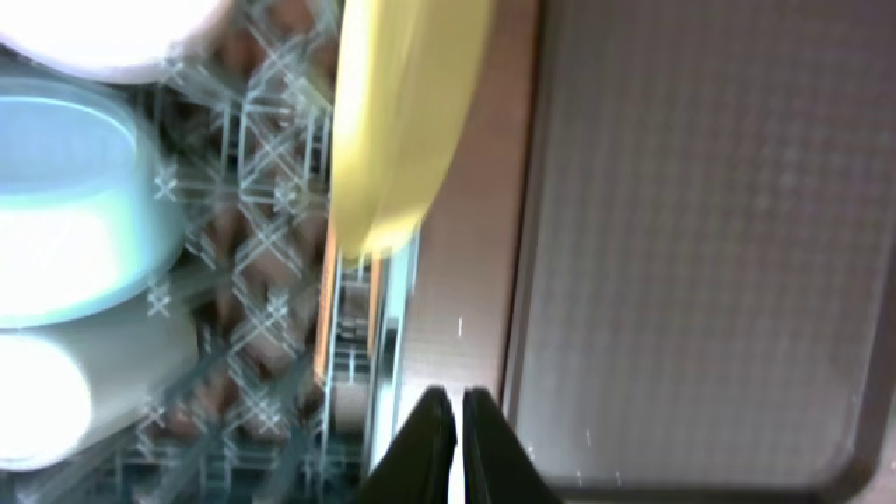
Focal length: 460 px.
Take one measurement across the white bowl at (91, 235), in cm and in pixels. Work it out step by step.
True size ≈ 10.9 cm
Edges: (92, 91), (92, 312)
Size in pixels = 312 − 91 = 221 px
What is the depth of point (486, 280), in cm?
31.5
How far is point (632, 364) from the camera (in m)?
0.330
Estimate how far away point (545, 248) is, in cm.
31.5
